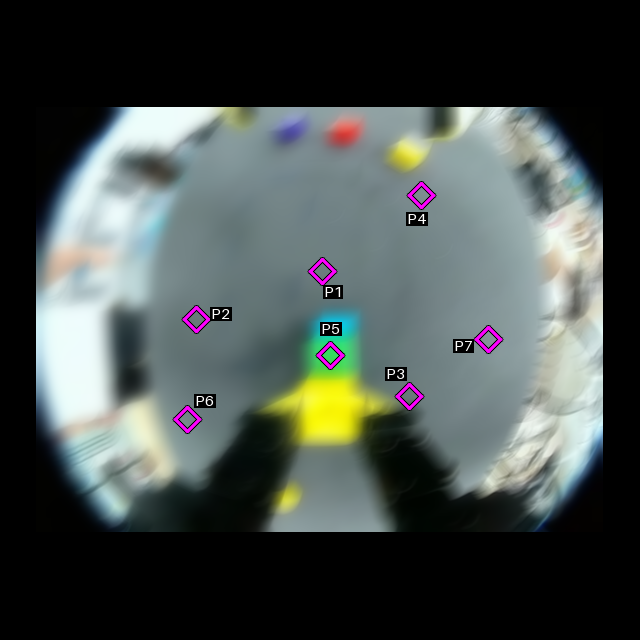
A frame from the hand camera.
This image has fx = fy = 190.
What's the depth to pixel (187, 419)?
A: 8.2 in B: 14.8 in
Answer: A
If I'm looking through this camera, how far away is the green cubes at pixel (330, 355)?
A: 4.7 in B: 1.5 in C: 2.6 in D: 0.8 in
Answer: A
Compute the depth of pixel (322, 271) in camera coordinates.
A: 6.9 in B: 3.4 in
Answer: A
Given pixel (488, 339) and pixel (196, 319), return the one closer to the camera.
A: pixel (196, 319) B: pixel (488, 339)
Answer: B
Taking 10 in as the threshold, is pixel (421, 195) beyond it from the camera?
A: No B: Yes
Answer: A
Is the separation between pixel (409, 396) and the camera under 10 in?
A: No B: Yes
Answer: B
